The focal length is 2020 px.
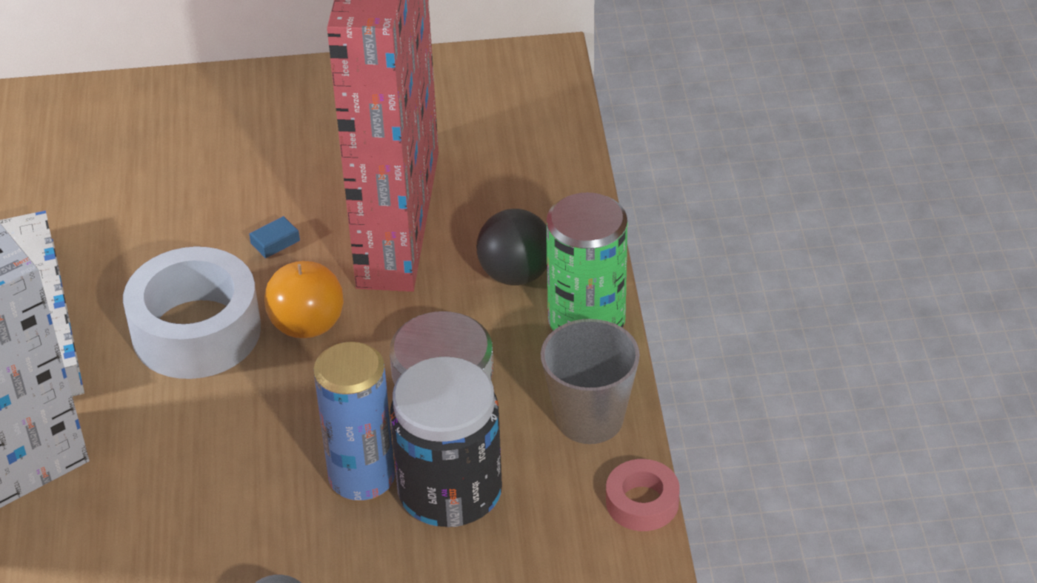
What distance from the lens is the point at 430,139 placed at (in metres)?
1.827

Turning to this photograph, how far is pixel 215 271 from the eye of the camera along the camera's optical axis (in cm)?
173.0

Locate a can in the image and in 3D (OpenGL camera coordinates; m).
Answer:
(587, 260), at (0.055, 0.025, -1.636)

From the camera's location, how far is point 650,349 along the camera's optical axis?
8.567 feet

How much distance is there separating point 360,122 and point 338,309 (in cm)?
17.1

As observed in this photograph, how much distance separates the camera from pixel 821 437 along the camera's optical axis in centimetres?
249.9

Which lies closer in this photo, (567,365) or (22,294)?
(22,294)

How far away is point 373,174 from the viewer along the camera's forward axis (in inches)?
65.66

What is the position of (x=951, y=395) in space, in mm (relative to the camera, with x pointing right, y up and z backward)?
(544, -131, -2544)

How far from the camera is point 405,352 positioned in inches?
65.46

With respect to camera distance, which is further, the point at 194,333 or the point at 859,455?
the point at 859,455

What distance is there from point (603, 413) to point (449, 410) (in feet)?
0.494

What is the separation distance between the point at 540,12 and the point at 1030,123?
116.2 centimetres

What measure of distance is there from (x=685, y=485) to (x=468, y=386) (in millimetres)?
970

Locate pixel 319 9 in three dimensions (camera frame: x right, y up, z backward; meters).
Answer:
(-0.193, 0.274, -1.967)

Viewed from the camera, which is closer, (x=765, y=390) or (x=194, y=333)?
(x=194, y=333)

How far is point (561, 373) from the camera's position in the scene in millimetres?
1642

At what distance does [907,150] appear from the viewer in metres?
2.875
